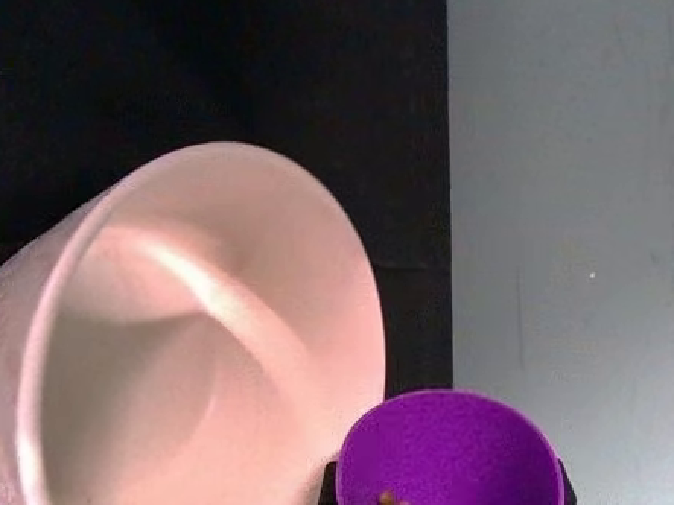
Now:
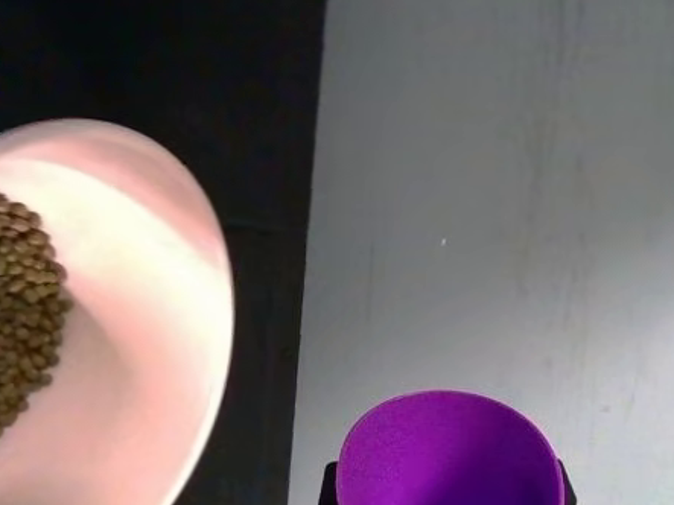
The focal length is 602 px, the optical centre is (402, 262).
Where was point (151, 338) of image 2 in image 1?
[309, 369]
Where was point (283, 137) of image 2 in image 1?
[418, 176]
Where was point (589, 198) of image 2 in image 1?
out of view
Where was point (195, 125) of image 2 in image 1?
[335, 170]
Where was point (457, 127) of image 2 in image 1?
[592, 153]
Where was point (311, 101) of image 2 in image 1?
[441, 139]
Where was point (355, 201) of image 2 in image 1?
[494, 243]
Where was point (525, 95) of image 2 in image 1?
[663, 109]
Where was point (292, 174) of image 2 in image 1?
[430, 212]
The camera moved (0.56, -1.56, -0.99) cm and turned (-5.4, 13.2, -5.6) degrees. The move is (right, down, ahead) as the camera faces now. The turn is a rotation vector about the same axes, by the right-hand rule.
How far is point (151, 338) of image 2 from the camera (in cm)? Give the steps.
In image 1: (309, 369)
Lens distortion: small
Without the rotation = (309, 369) rotated by (5.4, -13.2, 5.6) degrees = (153, 299)
Parallax in y = 299 - 338 = -39 px
Pixels from centre = 299 - 262 = 37 px
Depth = (focal length · move down - pixels from centre · move ahead) / parallax = (602 · (-1.56) - 37 · (-0.99)) / (-39) = (-939.12 - (-36.63)) / (-39) = -902.49 / (-39) = 23.1 cm
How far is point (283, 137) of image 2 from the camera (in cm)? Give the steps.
In image 1: (418, 176)
Lens distortion: small
Without the rotation = (418, 176) rotated by (5.4, -13.2, 5.6) degrees = (288, 110)
Parallax in y = 110 - 137 = -27 px
Pixels from centre = 110 - 262 = -152 px
Depth = (focal length · move down - pixels from centre · move ahead) / parallax = (602 · (-1.56) - (-152) · (-0.99)) / (-27) = (-939.12 - 150.48) / (-27) = -1089.6 / (-27) = 40.4 cm
